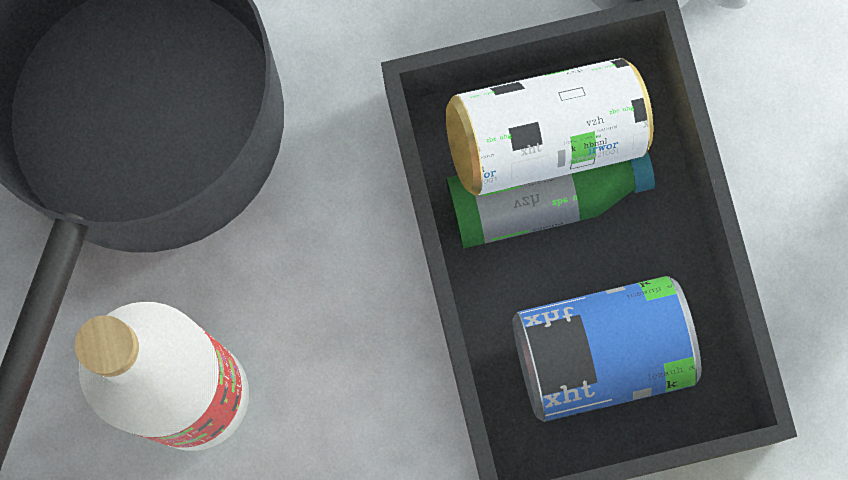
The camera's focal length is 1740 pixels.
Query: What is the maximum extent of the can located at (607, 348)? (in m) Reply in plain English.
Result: The longest visible dimension of the can located at (607, 348) is 0.112 m.
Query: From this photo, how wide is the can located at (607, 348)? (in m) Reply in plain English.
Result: Measured across, the can located at (607, 348) comes to 0.072 m.
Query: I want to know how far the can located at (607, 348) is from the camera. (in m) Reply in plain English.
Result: The can located at (607, 348) has a depth from the camera of 1.107 m.
